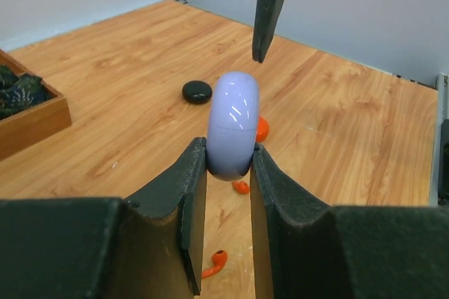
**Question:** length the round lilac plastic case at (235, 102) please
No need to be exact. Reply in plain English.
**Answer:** I make the round lilac plastic case at (235, 102) about 47 millimetres.

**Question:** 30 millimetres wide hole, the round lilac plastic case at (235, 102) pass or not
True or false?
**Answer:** True

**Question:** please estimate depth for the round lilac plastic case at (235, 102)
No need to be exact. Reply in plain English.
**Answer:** Somewhere near 127 millimetres.

